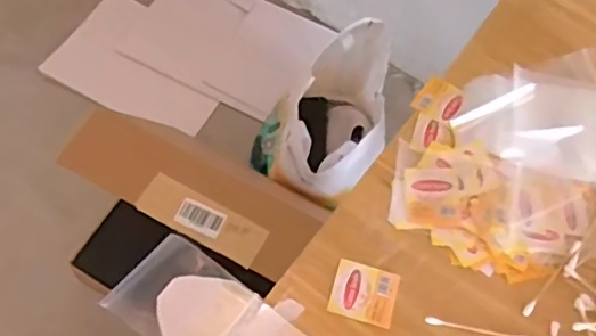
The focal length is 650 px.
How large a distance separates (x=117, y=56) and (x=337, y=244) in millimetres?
1115

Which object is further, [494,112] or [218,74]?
[218,74]

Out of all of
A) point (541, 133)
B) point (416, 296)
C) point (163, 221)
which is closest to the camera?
point (416, 296)

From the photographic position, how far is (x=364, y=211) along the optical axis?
19.15 inches

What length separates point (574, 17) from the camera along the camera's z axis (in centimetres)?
60.6

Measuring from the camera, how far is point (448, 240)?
481 mm

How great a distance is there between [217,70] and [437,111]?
0.967m

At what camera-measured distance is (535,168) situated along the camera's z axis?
0.507 m

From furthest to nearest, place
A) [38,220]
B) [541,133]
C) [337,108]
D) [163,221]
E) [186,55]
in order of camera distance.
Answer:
[186,55] → [38,220] → [337,108] → [163,221] → [541,133]

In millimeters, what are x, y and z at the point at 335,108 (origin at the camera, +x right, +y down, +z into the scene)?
(65, -102, 1123)

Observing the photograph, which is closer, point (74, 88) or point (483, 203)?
point (483, 203)

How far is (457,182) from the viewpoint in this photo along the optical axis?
0.497 metres

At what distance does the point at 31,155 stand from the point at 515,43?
103.5 cm

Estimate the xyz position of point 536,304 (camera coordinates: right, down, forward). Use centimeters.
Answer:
(17.1, 9.8, 46.4)

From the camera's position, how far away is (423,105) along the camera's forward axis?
55.0cm

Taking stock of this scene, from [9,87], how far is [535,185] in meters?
1.258

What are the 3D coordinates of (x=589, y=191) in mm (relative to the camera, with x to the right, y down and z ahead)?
(230, 19, 514)

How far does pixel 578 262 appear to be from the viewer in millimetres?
486

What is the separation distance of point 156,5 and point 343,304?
1130 mm

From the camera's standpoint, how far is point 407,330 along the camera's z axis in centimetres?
44.7

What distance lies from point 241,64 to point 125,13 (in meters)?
0.279

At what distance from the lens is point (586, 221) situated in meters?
0.501

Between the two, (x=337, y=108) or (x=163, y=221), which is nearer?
(x=163, y=221)
